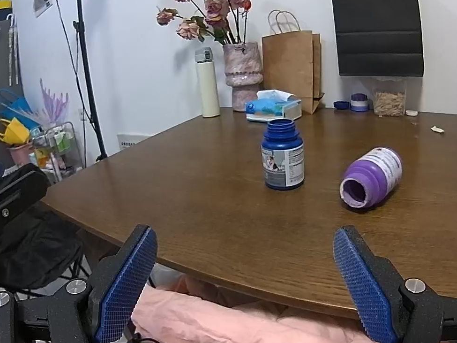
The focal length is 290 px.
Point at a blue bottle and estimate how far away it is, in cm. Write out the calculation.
Position in the image: (282, 148)
Edge pixels: (261, 155), (303, 153)
Size in pixels = √((303 - 261)² + (155 - 153)²) = 42 px
Physical size ≈ 6.2 cm
Distance from the camera = focal length × physical size / size in pixels = 290 × 6.2 / 42 = 42.8 cm
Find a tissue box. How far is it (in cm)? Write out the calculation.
Position in the image: (274, 103)
Edge pixels: (245, 106), (301, 106)
Size in pixels = 301 - 245 = 56 px
Physical size ≈ 16.2 cm
Distance from the camera = focal length × physical size / size in pixels = 290 × 16.2 / 56 = 83.9 cm
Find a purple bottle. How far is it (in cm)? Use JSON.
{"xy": [376, 173], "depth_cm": 33.7}
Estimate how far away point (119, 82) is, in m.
1.421
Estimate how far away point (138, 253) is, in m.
0.094
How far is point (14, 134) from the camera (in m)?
1.827
